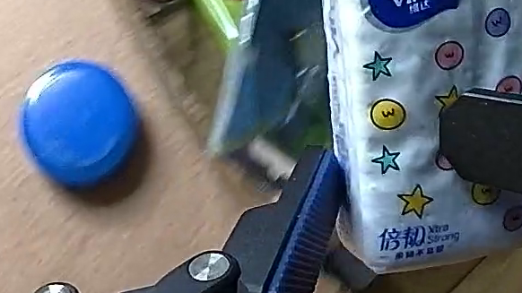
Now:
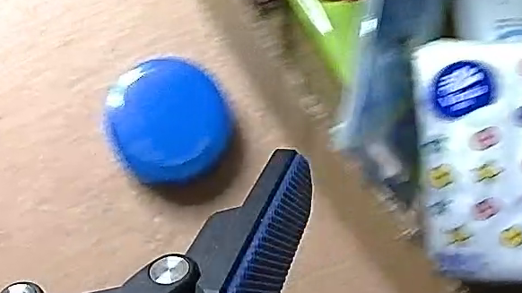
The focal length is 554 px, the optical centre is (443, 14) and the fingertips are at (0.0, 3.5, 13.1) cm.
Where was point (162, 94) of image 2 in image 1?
[73, 97]
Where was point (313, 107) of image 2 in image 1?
[192, 108]
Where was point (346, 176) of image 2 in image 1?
[230, 179]
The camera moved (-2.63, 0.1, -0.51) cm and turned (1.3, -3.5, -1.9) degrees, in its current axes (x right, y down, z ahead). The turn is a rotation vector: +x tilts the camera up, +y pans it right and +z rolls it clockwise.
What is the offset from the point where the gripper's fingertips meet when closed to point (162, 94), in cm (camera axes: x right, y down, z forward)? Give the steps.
Same point in image 1: (73, 97)
Lens distortion: too large to triangulate
Depth by eye ≈ 19.0 cm
Right of the camera ≈ -10.7 cm
Down from the camera ≈ 3.1 cm
From the fingertips = (right, down, depth) - fingertips = (-10.7, 3.1, 19.0) - (0.0, 3.5, 13.1) = (-10.7, -0.4, 5.9) cm
Would the fingertips close on that exact spot? no
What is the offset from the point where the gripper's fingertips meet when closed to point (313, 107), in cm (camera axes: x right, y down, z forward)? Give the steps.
Same point in image 1: (192, 108)
Lens distortion: too large to triangulate
Depth by eye ≈ 15.6 cm
Right of the camera ≈ -3.8 cm
Down from the camera ≈ 2.7 cm
From the fingertips = (right, down, depth) - fingertips = (-3.8, 2.7, 15.6) - (0.0, 3.5, 13.1) = (-3.8, -0.8, 2.5) cm
Would the fingertips close on that exact spot? no
